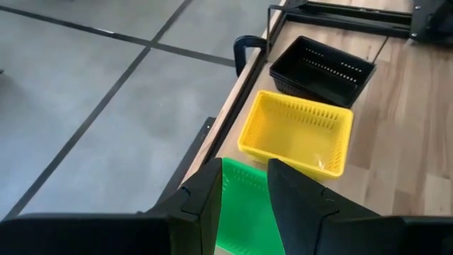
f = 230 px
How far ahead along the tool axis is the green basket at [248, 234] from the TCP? 17.7 cm along the approach axis.
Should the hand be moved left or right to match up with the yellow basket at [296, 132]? Right.
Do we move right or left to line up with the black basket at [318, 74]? The black basket at [318, 74]? right.
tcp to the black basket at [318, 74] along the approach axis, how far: Approx. 39.3 cm.
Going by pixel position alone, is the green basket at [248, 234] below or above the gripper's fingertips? In the frame, the green basket at [248, 234] is below the gripper's fingertips.
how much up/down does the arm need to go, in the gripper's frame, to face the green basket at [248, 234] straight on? 21.4 cm down relative to the gripper axis.
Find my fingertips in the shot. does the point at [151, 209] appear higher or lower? The point at [151, 209] is lower in the shot.
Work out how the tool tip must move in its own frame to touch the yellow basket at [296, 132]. Move the gripper 11.3 cm right, 9.2 cm down and 29.7 cm forward.
